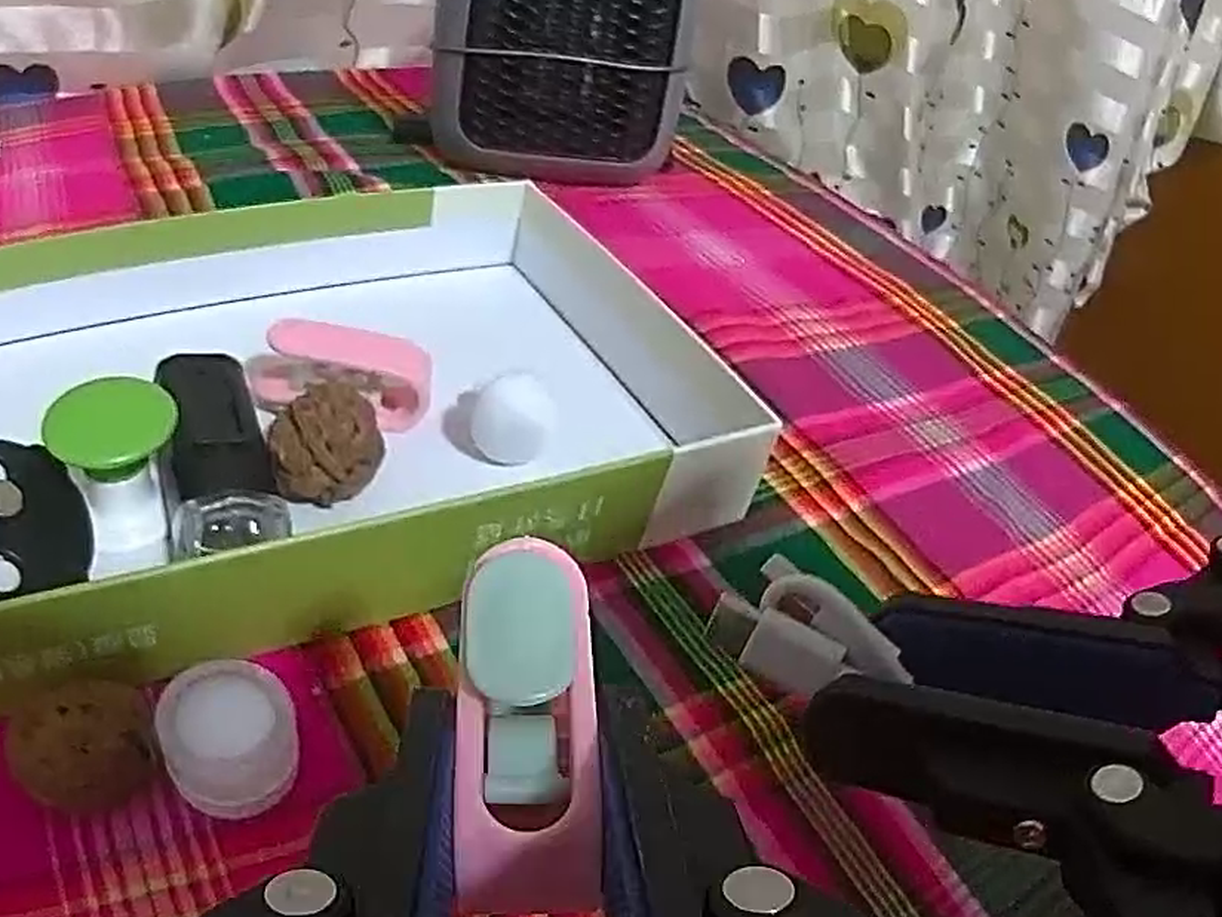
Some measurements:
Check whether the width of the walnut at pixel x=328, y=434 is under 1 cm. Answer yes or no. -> No
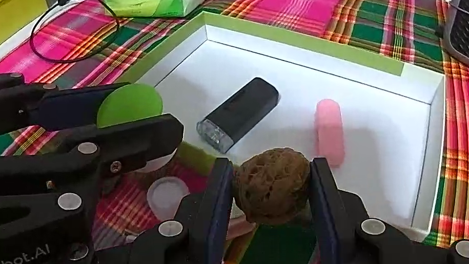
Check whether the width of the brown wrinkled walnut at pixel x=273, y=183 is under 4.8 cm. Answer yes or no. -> Yes
